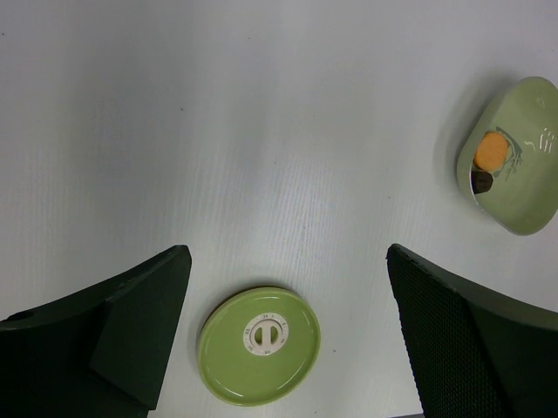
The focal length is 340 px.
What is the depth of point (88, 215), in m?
0.254
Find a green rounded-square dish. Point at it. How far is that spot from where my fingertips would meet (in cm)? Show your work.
Where the fingertips would meet: pixel (285, 253), depth: about 14.9 cm
Green rounded-square dish: pixel (523, 192), depth: about 39.0 cm
Forward = object depth - fingertip depth = 39.0 - 14.9 = 24.1 cm
Right of the fingertips: about 27.7 cm
Down from the fingertips: about -4.0 cm
Distance = sqrt(forward^2 + right^2 + down^2) = sqrt(24.1^2 + 27.7^2 + (-4.0)^2) = 36.9 cm
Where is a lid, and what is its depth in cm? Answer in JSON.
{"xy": [259, 346], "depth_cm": 31.2}
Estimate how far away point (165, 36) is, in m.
0.249
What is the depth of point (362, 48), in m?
0.300
